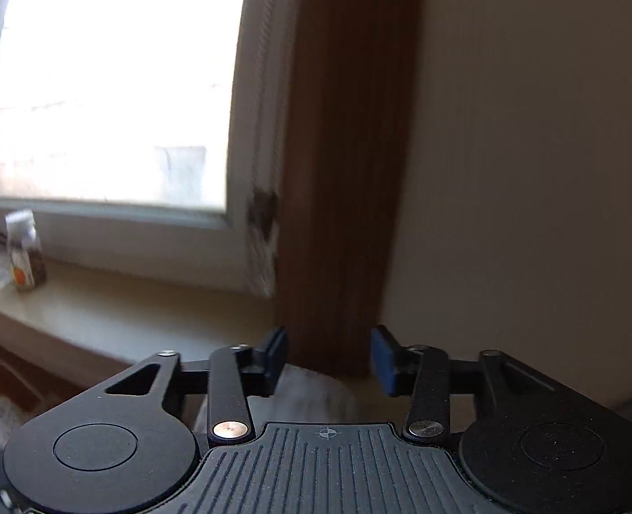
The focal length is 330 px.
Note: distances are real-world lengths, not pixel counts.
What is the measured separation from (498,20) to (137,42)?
0.37 metres

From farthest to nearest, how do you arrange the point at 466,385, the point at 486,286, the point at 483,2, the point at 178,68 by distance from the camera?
the point at 178,68 > the point at 486,286 > the point at 483,2 > the point at 466,385

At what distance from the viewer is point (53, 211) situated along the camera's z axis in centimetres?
33.5

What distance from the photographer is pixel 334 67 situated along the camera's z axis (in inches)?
6.58

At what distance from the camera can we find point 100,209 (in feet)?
1.13

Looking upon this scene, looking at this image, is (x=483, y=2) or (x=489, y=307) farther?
(x=489, y=307)

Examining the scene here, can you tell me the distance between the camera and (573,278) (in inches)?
8.22

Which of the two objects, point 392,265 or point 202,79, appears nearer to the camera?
point 392,265

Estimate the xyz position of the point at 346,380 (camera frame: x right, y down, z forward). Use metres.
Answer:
(0.022, 0.091, 0.235)

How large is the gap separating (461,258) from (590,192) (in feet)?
0.40

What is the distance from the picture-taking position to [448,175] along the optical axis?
0.19 meters

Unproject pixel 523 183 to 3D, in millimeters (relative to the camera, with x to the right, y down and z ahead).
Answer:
(139, -49, 190)

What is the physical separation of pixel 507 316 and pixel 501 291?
24mm

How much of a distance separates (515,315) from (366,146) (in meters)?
0.17

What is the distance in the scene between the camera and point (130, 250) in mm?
338

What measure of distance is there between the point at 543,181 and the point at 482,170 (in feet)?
0.17

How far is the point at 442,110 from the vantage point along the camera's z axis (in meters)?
0.18

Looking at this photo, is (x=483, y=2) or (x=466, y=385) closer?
(x=466, y=385)

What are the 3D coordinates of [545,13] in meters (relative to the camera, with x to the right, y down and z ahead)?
(0.158, -0.172, 0.145)

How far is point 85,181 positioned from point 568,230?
517mm

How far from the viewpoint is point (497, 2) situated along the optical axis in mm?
149

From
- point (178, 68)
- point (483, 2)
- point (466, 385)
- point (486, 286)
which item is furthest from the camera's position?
point (178, 68)

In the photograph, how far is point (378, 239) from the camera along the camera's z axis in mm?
196
